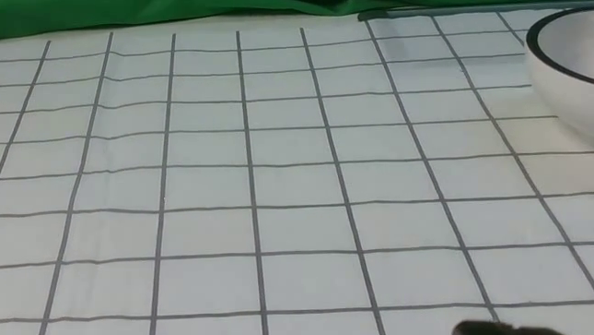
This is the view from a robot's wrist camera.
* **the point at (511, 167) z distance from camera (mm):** 456
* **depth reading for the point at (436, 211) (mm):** 421
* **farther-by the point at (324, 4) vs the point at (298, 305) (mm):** 284
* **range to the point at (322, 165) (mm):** 455
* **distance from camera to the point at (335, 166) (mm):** 455
